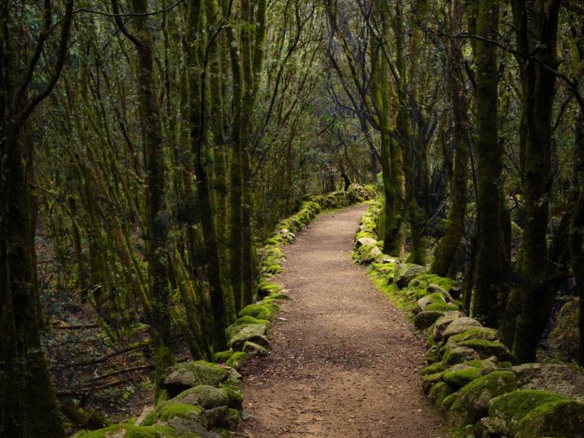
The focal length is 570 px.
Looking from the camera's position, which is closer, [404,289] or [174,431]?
[174,431]

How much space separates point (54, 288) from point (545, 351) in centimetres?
750

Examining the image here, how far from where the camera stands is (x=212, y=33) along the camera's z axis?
25.6 feet

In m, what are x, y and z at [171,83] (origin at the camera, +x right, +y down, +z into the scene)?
(-1.86, -2.10, 8.75)

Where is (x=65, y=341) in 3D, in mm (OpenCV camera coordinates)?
(-3017, 1633, 7614)

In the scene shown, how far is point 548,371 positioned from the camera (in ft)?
15.8

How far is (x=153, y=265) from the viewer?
632cm

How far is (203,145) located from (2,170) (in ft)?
18.0

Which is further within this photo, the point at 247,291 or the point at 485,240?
the point at 247,291

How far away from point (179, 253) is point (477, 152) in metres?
4.77

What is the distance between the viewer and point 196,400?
536 cm

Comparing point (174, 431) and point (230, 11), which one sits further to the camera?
point (230, 11)

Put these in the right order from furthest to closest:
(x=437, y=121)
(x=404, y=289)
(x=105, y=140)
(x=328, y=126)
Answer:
(x=328, y=126), (x=437, y=121), (x=404, y=289), (x=105, y=140)

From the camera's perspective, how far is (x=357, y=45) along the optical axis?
15.3 meters

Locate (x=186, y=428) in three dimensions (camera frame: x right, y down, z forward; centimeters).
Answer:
(-85, 168, 461)

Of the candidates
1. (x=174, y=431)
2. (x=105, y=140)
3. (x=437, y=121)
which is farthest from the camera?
(x=437, y=121)

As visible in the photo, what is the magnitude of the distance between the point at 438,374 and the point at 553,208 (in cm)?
217

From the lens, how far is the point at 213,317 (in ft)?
26.4

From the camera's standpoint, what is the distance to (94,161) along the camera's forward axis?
884 centimetres

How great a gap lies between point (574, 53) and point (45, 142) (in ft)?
23.5

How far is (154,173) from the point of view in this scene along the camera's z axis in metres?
6.22

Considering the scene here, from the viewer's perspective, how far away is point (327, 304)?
10905mm

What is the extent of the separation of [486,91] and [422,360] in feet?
11.6
